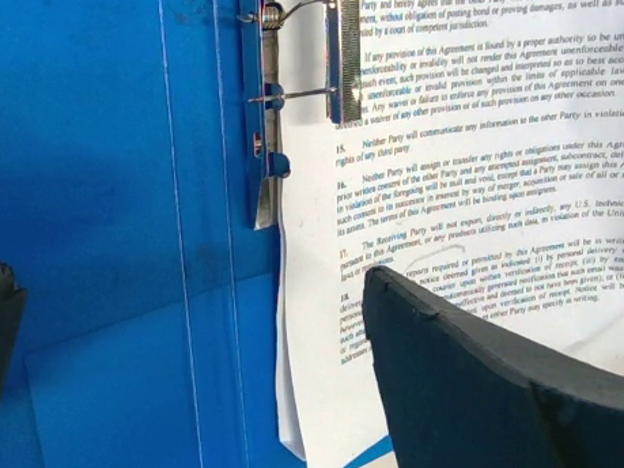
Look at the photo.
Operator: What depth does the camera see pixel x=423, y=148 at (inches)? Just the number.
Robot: 9.0
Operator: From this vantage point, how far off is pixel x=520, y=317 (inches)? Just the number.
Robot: 11.1
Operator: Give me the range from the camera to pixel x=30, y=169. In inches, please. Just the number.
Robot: 5.5
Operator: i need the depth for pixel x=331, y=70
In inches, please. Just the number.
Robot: 6.9
